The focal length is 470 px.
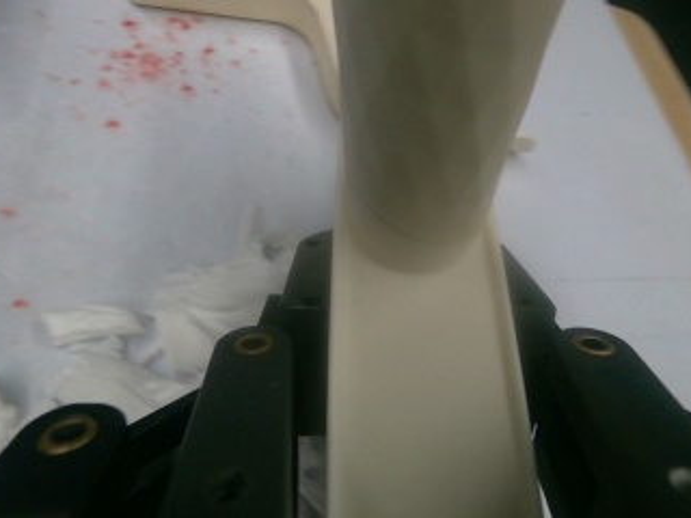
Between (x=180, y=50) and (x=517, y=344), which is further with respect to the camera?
(x=180, y=50)

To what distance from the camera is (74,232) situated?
0.476 feet

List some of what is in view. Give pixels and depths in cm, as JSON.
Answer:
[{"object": "handle", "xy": [430, 324], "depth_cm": 7.8}]

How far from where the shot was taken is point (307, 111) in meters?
0.20

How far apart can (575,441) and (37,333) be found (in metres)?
0.13

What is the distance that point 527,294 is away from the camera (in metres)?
0.09

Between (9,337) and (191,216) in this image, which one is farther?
(191,216)

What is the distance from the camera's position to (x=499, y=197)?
8.63 inches

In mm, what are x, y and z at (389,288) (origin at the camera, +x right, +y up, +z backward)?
(8, -5, -83)

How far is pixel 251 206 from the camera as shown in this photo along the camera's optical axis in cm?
17.0

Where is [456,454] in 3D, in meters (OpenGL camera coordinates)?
(0.016, -0.028, -0.067)

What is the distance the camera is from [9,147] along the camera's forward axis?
0.15 m

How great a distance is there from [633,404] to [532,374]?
19 mm

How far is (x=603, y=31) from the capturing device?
337 mm

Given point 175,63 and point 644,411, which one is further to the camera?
point 175,63

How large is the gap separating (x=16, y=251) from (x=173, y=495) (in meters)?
0.12

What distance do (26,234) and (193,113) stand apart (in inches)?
2.81

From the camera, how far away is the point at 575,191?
0.24 metres
